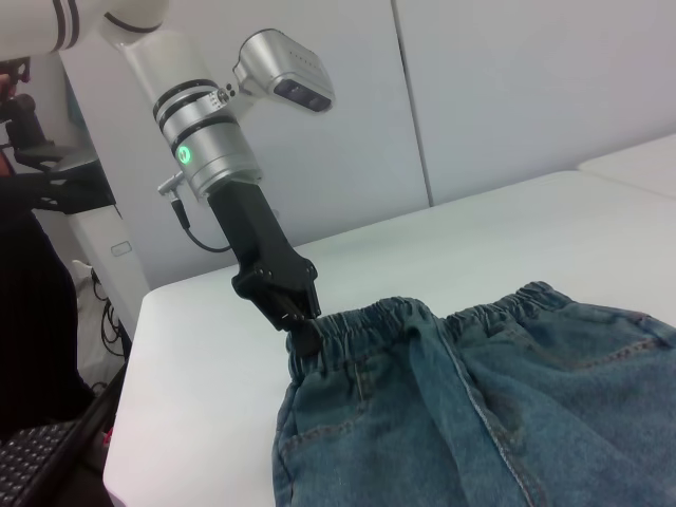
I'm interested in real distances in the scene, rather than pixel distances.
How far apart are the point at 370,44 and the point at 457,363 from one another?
46.9cm

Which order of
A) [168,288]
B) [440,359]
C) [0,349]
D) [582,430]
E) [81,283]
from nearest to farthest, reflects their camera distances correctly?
[582,430], [440,359], [168,288], [0,349], [81,283]

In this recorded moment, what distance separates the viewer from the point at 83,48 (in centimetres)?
71.8

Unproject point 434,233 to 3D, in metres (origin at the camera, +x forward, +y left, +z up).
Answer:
(0.752, -0.106, 0.025)

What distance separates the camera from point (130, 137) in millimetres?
762

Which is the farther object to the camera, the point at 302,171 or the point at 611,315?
the point at 302,171

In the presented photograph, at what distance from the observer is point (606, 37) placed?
2.655 ft

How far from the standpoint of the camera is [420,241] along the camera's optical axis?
0.741m

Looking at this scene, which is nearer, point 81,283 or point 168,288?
point 168,288

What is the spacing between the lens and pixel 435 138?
32.37 inches

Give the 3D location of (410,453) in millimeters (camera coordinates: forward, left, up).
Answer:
(389, -40, -120)

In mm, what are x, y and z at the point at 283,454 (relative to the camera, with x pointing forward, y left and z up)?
(412, 39, -128)

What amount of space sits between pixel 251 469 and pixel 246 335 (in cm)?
20.5

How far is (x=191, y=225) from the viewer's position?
31.93 inches

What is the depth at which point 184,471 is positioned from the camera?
0.436m

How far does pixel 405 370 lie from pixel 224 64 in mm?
451

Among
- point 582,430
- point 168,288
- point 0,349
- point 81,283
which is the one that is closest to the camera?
point 582,430

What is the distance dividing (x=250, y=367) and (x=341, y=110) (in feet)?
1.219

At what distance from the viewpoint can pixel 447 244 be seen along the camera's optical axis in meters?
0.710

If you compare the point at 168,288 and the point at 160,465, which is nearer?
the point at 160,465

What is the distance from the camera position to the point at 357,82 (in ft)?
2.553

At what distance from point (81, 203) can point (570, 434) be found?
1.349 metres

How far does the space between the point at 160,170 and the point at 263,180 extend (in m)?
0.125
